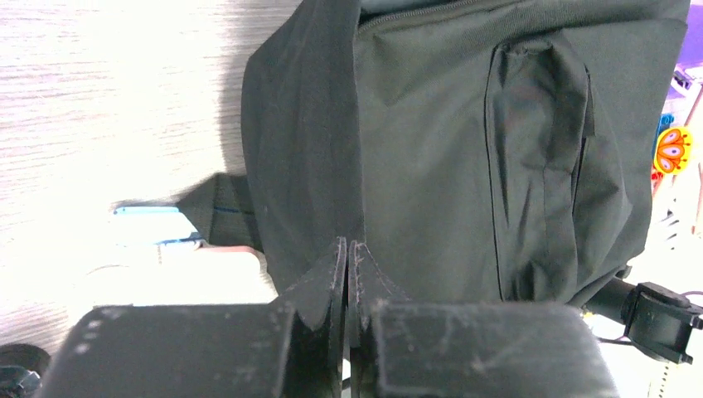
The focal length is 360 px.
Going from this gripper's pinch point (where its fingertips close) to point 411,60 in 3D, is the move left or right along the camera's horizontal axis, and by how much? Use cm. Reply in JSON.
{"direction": "right", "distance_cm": 4.2}

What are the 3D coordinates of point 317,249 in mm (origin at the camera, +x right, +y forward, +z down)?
(-17, 185, 25)

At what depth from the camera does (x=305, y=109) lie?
0.184m

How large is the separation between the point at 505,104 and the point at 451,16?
0.279 ft

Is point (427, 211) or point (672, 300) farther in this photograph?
point (672, 300)

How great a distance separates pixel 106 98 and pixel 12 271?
0.406 ft

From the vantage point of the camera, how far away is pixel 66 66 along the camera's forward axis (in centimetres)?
21.4

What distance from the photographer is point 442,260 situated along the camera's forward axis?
275 mm

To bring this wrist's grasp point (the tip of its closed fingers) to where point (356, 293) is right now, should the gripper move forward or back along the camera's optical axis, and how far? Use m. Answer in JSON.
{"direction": "back", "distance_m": 0.063}

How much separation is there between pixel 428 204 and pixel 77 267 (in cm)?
24.7

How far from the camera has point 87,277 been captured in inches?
9.51

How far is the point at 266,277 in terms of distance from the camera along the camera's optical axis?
306 millimetres

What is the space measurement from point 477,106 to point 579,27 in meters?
0.092

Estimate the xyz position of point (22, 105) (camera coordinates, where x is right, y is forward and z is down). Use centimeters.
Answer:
(-19.4, 20.9, -5.5)

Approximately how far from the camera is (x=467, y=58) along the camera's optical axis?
9.81 inches

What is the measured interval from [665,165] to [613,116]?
296mm

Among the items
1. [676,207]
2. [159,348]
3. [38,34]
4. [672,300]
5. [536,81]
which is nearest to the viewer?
[159,348]

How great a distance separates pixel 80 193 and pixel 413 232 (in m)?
0.226

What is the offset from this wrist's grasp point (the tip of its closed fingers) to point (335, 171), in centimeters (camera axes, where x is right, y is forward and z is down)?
(-0.5, 2.2, -3.2)

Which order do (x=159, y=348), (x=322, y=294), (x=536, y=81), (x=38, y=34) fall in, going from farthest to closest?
(x=536, y=81), (x=38, y=34), (x=322, y=294), (x=159, y=348)

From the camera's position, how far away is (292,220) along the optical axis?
205 mm

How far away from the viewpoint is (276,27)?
0.267m

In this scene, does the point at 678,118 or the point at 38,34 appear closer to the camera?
the point at 38,34

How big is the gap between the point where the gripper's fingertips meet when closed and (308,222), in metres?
0.046

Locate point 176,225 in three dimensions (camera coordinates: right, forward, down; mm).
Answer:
(-125, 256, 18)

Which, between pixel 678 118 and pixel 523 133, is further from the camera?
pixel 678 118

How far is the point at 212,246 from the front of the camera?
277 millimetres
